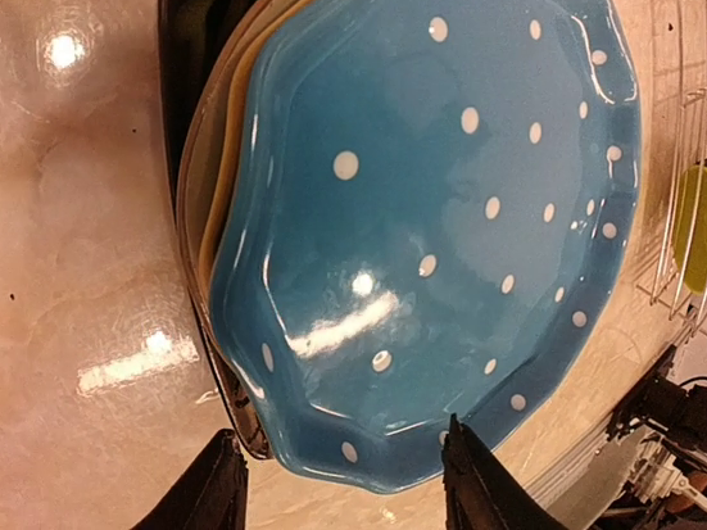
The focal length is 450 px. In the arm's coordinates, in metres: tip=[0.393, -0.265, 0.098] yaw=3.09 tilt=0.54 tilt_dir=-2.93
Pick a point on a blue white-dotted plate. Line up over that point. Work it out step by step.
Blue white-dotted plate: pixel (431, 218)
Spot straight below the gripper: (297, 392)
Error right in the image ≈ 0.049 m
Error up in the image ≈ 0.037 m
Image right, in the arm's axes = (cos(yaw), sin(yaw)) = (cos(3.09), sin(3.09)) = (-0.999, 0.052)
Image up, in the arm's axes = (-sin(yaw), cos(yaw)) = (-0.052, -0.999)
Move = error right * image right + error up * image up = 0.049 * (-0.999, 0.052) + 0.037 * (-0.052, -0.999) = (-0.051, -0.034) m
Goal = tip + move = (0.393, -0.265) + (-0.051, -0.034) = (0.342, -0.299) m
Distance to move = sqrt((-0.051)^2 + (-0.034)^2) = 0.061 m
Lined up to begin with (within 0.02 m)? 0.061 >= 0.02, so no
